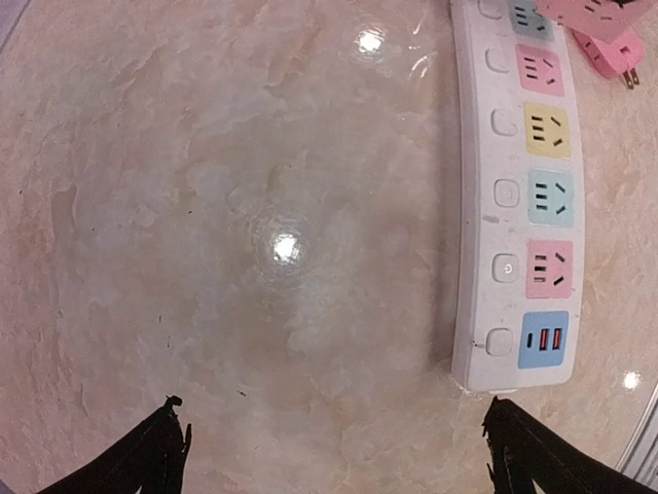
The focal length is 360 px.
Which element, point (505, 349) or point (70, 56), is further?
point (70, 56)

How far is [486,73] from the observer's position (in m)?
0.187

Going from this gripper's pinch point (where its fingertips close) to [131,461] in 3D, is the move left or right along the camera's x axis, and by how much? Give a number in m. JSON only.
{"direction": "left", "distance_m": 0.047}

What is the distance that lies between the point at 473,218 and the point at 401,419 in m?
0.135

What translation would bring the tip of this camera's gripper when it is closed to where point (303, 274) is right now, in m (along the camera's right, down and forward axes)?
(-0.017, -0.035, 0.125)

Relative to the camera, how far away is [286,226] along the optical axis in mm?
220

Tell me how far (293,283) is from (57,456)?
0.278 metres

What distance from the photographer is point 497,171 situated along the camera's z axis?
0.187 m

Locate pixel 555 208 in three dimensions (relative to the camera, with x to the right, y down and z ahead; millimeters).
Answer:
(133, -23, 186)

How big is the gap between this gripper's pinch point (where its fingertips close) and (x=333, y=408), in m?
0.135

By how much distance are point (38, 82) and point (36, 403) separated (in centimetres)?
28.2

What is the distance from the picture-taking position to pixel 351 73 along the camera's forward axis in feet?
0.720

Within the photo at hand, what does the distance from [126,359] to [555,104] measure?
33.3 cm

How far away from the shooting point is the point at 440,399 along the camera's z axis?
0.217 m

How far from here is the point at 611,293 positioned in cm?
21.4

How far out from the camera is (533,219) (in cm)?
18.6

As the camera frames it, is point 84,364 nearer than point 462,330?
No

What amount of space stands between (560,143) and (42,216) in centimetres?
37.2

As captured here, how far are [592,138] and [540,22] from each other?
0.094m

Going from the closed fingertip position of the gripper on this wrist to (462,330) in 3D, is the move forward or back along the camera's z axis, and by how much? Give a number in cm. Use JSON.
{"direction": "forward", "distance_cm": 10.5}

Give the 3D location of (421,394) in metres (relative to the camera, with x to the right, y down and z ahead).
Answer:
(0.059, 0.095, 0.217)

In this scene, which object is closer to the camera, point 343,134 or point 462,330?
point 462,330

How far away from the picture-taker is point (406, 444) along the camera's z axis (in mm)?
217

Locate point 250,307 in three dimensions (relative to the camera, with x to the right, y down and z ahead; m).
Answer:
(-0.049, 0.037, 0.220)

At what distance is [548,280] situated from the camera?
186mm
